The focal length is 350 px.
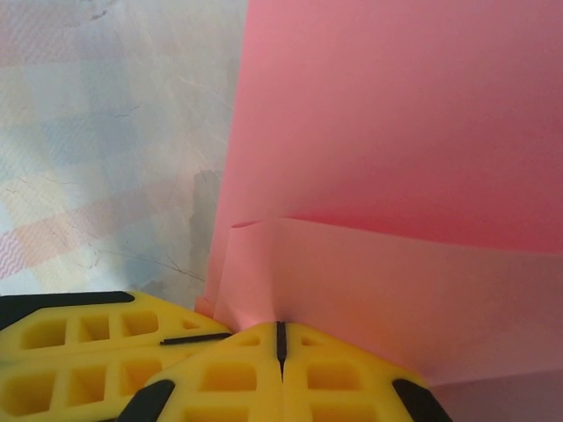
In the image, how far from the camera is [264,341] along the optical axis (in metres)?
0.079

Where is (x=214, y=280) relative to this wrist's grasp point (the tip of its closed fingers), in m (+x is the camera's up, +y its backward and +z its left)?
(0.014, -0.012, 0.021)

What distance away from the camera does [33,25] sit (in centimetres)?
12.0

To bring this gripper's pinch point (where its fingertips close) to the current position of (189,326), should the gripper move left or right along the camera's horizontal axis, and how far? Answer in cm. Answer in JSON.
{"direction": "left", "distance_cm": 2.9}

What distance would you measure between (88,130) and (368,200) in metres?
0.109

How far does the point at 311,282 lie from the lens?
0.246ft

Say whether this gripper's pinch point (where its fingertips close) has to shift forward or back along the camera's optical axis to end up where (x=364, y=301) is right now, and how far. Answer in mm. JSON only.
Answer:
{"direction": "back", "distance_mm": 25}

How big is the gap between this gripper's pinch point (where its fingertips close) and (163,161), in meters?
0.061

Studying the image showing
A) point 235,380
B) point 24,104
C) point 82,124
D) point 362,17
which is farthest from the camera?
point 24,104

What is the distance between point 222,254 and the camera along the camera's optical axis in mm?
97

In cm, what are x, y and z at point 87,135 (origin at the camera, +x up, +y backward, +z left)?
(2.8, -12.6, 7.0)

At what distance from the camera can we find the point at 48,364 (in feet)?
0.273

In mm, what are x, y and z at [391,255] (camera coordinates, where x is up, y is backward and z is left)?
(-8, -61, -20)

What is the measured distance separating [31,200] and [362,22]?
0.225 m

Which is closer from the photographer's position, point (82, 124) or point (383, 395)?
point (383, 395)

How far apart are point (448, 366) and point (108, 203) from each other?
126mm

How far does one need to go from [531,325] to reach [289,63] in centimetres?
5.7

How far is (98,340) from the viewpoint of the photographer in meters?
0.094

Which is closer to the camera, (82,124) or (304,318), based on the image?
(304,318)

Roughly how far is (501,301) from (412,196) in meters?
0.020

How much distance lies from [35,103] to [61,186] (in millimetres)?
39

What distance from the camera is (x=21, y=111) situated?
0.526 ft

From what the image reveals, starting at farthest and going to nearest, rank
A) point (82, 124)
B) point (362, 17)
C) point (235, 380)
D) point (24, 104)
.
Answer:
point (24, 104), point (82, 124), point (235, 380), point (362, 17)

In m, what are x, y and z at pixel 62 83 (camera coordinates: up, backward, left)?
(0.047, -0.123, 0.078)

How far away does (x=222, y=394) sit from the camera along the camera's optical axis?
5.9cm

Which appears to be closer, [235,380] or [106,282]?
[235,380]

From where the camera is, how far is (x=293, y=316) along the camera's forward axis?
85 mm
